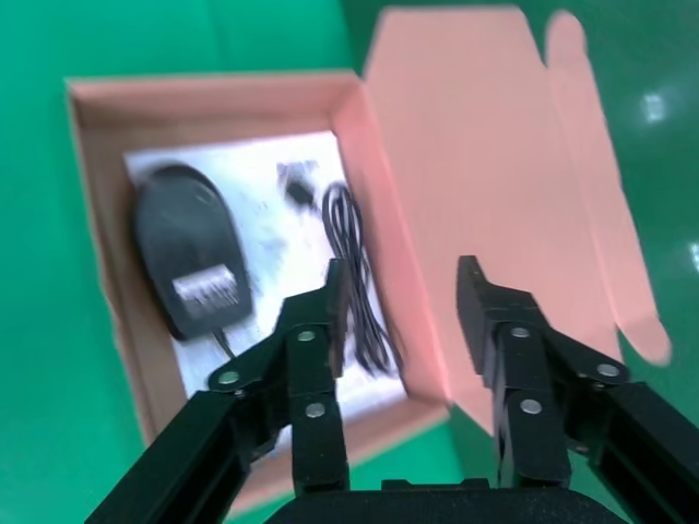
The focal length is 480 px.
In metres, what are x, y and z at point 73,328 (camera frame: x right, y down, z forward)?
(-0.165, 0.040, 0.293)

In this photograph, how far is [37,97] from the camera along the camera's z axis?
0.307 m

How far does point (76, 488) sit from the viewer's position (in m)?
0.279

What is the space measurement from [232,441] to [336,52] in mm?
358

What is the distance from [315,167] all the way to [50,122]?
17.2 centimetres

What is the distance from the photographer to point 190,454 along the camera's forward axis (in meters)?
0.090

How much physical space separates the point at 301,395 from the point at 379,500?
3.5 cm

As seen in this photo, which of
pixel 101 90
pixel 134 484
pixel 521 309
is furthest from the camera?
pixel 101 90

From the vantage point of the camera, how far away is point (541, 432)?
0.090 meters

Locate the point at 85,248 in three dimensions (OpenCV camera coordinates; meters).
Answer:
(-0.163, -0.008, 0.304)

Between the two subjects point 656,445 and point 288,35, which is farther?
point 288,35

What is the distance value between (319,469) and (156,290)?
9.25 inches

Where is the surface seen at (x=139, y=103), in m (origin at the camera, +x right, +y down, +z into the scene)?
(-0.131, -0.099, 0.304)

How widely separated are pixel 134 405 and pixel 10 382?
0.217 feet

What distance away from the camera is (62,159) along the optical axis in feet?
1.006

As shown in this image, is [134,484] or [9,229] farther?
[9,229]

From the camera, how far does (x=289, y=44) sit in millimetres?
378

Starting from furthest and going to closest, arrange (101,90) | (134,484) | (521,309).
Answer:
(101,90) → (521,309) → (134,484)

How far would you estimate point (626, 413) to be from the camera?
94 millimetres

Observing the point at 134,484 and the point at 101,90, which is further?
the point at 101,90

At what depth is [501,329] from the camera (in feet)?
0.401

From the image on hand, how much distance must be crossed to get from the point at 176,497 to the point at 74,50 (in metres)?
0.331

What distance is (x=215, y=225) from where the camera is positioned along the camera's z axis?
0.309 meters
